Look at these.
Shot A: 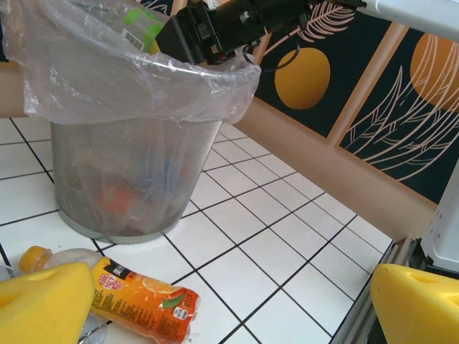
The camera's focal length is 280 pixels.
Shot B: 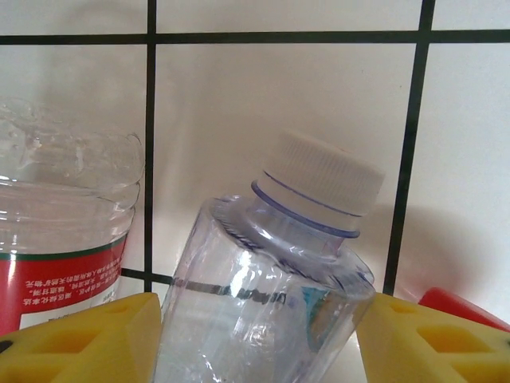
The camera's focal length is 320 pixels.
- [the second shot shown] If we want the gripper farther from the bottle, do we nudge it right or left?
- Right
